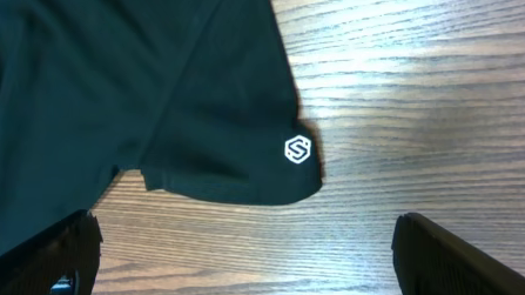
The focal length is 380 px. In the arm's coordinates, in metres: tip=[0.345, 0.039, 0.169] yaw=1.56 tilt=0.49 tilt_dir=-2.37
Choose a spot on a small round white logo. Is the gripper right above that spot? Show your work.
Small round white logo: at (297, 145)
Where the gripper would land: (338, 120)
Gap right in the image ~ -0.028 m
Gap up in the image ~ -0.019 m
Image right, in the arm's axes = (cos(yaw), sin(yaw)) = (cos(1.56), sin(1.56)) = (0.011, 1.000)
Image up, in the arm's axes = (-sin(yaw), cos(yaw)) = (-1.000, 0.011)
Move = gap right * image right + gap up * image up = -0.028 * (0.011, 1.000) + (-0.019) * (-1.000, 0.011) = (0.019, -0.028) m
Target = tip + move = (0.345, 0.039) + (0.019, -0.028) = (0.364, 0.011) m
Length of the move = sqrt(0.019**2 + (-0.028)**2) = 0.034 m
Lined up (within 0.02 m)? 0.034 >= 0.02, so no
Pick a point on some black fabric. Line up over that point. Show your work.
Black fabric: at (86, 54)
Where the gripper would land: (338, 120)
Gap right in the image ~ -0.221 m
Gap up in the image ~ 0.046 m
Image right, in the arm's axes = (cos(yaw), sin(yaw)) = (cos(1.56), sin(1.56)) = (0.011, 1.000)
Image up, in the arm's axes = (-sin(yaw), cos(yaw)) = (-1.000, 0.011)
Move = gap right * image right + gap up * image up = -0.221 * (0.011, 1.000) + 0.046 * (-1.000, 0.011) = (-0.048, -0.220) m
Target = tip + move = (0.345, 0.039) + (-0.048, -0.220) = (0.297, -0.181) m
Length of the move = sqrt((-0.048)**2 + (-0.220)**2) = 0.225 m
Already lined up (within 0.02 m)? 0.225 >= 0.02, so no
